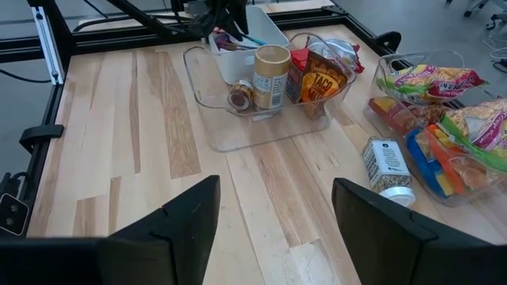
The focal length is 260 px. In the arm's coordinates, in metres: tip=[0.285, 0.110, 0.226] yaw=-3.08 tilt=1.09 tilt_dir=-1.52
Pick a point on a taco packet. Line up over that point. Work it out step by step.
Taco packet: at (322, 79)
Going straight down, the gripper lands: below the image
Gap right in the image ≈ 0.105 m
Gap up in the image ≈ 0.308 m
Image right, in the arm's axes = (cos(yaw), sin(yaw)) = (cos(-3.08), sin(-3.08)) = (-0.998, -0.062)
Image up, in the arm's axes = (-sin(yaw), cos(yaw)) = (0.062, -0.998)
Move = gap right × image right + gap up × image up = 0.105 × (-0.998, -0.062) + 0.308 × (0.062, -0.998) = (-0.086, -0.314) m
Goal = tip + move = (0.285, 0.110) + (-0.086, -0.314) = (0.199, -0.204) m
Length of the move = √((-0.086)² + (-0.314)²) = 0.326 m
Already lined up (within 0.02 m)? 0.326 ≥ 0.02, so no
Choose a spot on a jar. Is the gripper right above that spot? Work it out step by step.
Jar: at (270, 75)
Going straight down, the gripper lands: below the image
Gap right in the image ≈ 0.019 m
Gap up in the image ≈ 0.304 m
Image right, in the arm's axes = (cos(yaw), sin(yaw)) = (cos(-3.08), sin(-3.08)) = (-0.998, -0.062)
Image up, in the arm's axes = (-sin(yaw), cos(yaw)) = (0.062, -0.998)
Move = gap right × image right + gap up × image up = 0.019 × (-0.998, -0.062) + 0.304 × (0.062, -0.998) = (0.000, -0.305) m
Goal = tip + move = (0.285, 0.110) + (0.000, -0.305) = (0.285, -0.195) m
Length of the move = √(0.000² + (-0.305)²) = 0.305 m
Lined up (within 0.02 m)? 0.305 ≥ 0.02, so no
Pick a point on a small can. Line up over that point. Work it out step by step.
Small can: at (240, 96)
Going straight down, the gripper lands: below the image
Gap right in the image ≈ -0.032 m
Gap up in the image ≈ 0.323 m
Image right, in the arm's axes = (cos(yaw), sin(yaw)) = (cos(-3.08), sin(-3.08)) = (-0.998, -0.062)
Image up, in the arm's axes = (-sin(yaw), cos(yaw)) = (0.062, -0.998)
Move = gap right × image right + gap up × image up = -0.032 × (-0.998, -0.062) + 0.323 × (0.062, -0.998) = (0.052, -0.320) m
Goal = tip + move = (0.285, 0.110) + (0.052, -0.320) = (0.337, -0.210) m
Length of the move = √(0.052² + (-0.320)²) = 0.324 m
Already lined up (within 0.02 m)? 0.324 ≥ 0.02, so no
